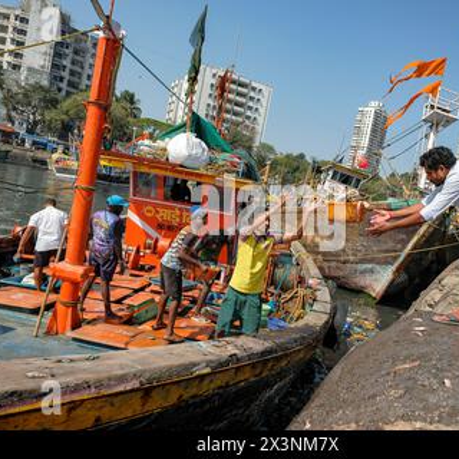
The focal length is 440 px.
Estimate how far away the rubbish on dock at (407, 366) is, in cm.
326.9
